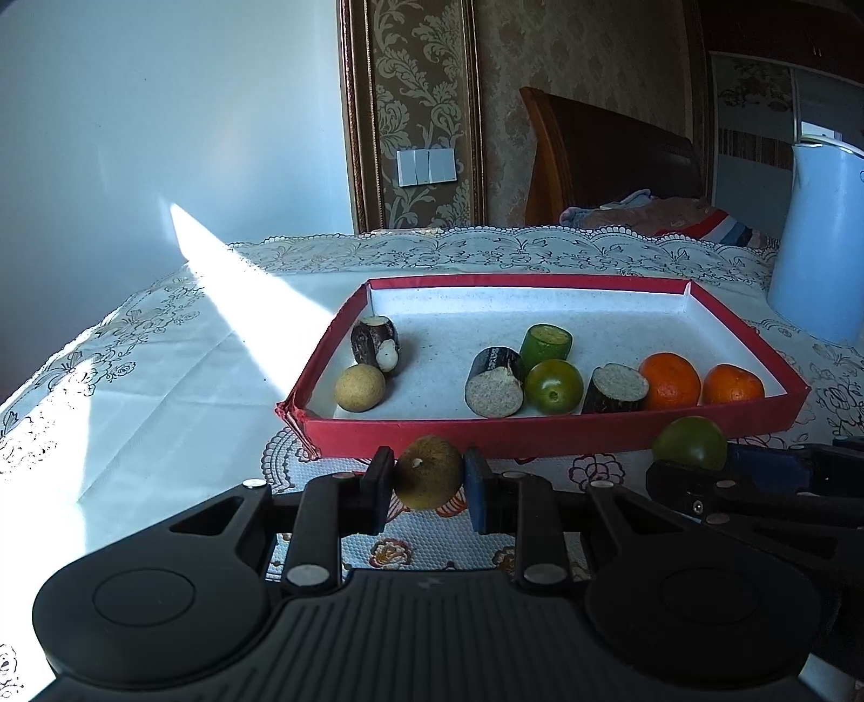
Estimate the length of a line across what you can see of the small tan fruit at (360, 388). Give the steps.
Real size ≈ 2.9 cm
Endpoints: (335, 384), (384, 392)
Size in the image = √((384 − 335)² + (392 − 384)²) = 50 px
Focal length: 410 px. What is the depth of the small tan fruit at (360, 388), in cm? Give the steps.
Depth = focal length × real size ÷ size in the image = 410 × 2.9 ÷ 50 = 23.8 cm
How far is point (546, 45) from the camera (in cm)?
104.7
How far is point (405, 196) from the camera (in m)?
0.923
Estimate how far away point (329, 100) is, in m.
0.732
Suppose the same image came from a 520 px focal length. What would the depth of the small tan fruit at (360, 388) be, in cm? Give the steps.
Depth = focal length × real size ÷ size in the image = 520 × 2.9 ÷ 50 = 30.2 cm
